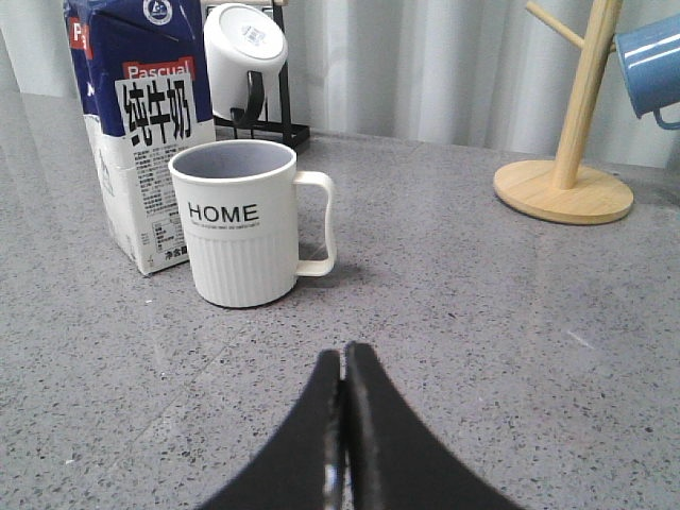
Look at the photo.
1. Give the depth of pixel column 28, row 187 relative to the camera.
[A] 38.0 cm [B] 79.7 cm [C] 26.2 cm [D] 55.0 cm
D
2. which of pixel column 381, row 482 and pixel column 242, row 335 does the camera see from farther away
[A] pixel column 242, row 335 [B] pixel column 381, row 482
A
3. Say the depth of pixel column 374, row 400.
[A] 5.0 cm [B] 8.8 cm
B
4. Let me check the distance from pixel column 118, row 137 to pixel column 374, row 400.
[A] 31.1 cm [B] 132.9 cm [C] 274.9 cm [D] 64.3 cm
A
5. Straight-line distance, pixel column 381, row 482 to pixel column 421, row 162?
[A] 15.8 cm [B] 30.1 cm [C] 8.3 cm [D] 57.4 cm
D
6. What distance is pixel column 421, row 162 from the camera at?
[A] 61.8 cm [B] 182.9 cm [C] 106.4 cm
A
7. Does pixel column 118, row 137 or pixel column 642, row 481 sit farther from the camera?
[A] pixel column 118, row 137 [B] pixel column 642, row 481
A
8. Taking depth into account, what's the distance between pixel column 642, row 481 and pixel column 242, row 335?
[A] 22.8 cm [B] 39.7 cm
A
